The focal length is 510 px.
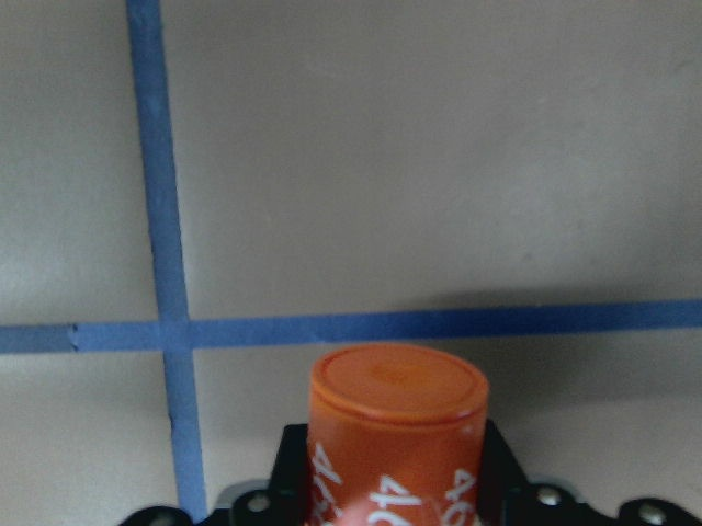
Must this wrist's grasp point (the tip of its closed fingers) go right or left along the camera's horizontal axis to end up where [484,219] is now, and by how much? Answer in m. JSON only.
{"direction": "right", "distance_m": 0.031}

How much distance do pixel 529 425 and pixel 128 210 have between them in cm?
15.6

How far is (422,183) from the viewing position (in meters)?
0.166

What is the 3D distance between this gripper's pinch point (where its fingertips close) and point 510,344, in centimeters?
5.4

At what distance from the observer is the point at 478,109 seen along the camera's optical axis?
0.531 ft

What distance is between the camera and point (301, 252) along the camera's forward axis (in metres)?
0.169

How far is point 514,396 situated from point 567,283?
0.144 ft

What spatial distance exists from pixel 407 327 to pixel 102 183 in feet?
0.363

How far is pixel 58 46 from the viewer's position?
15.6 cm

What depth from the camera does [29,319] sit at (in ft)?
0.561

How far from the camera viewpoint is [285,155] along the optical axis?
0.535ft

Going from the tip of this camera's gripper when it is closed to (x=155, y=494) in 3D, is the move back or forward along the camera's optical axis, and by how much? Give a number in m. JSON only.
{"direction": "forward", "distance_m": 0.023}

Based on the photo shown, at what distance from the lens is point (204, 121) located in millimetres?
161

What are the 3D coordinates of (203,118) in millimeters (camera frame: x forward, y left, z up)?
(161, 48, 45)

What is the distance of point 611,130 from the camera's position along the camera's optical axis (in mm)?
164

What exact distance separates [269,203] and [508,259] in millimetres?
82

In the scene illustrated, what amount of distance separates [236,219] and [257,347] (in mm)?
44

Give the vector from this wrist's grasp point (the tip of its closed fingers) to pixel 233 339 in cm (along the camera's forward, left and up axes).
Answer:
(1.3, 5.4, 3.2)

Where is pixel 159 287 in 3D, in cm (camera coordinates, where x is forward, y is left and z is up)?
(17.0, 6.6, -0.8)

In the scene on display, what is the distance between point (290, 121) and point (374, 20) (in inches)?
1.59

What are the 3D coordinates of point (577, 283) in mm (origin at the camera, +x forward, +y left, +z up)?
(173, -75, -7)

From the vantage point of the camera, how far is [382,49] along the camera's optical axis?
158 mm
